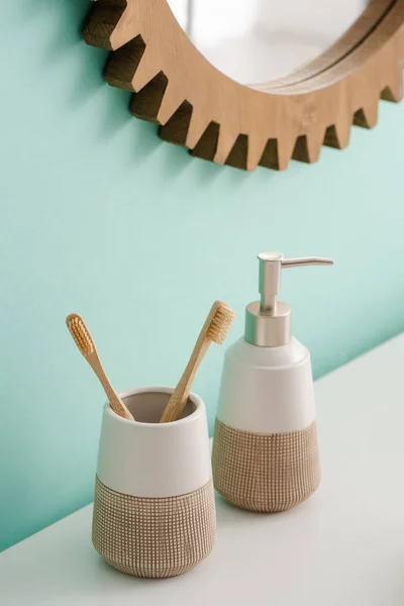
<question>Quick check: width of the soap dispenser in cm? A rough figure will do.</question>
<answer>7</answer>
<question>What would a ruler say the soap dispenser is, lengthwise in cm? A rough figure will do.</question>
<answer>18</answer>
<question>Need to know how long the ceramic toothbrush holder seen at (155, 488) is before moving on. (in cm) A rough figure will do.</question>
<answer>12</answer>
<question>Quick question, how long is the textured beige base of holder seen at (154, 531) in cm? A rough figure will do.</question>
<answer>8</answer>
<question>For the ceramic toothbrush holder seen at (155, 488), is its width over 3 cm?</question>
<answer>yes</answer>
<question>What width must the gripper clear to close on the white ceramic top of holder seen at (155, 446) in cm? A rough figure will do.</question>
<answer>7</answer>
